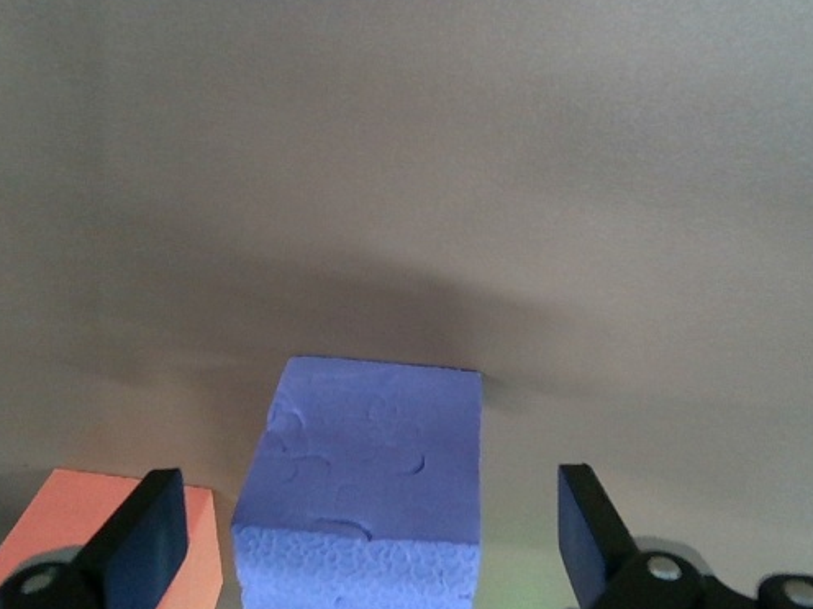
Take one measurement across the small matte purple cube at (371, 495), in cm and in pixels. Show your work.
Physical span ≈ 5.5 cm
Edge pixels: (242, 494), (479, 497)
Apparent span = √((479 - 242)² + (497 - 494)²) = 237 px
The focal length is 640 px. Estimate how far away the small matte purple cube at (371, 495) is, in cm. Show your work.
Distance from the camera = focal length × physical span / apparent span = 640 × 5.5 / 237 = 14.9 cm
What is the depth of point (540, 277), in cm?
17.2
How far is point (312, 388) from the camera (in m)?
0.179
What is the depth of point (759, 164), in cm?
15.1
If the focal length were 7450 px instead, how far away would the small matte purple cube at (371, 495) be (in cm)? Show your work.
Distance from the camera = focal length × physical span / apparent span = 7450 × 5.5 / 237 = 172.9 cm
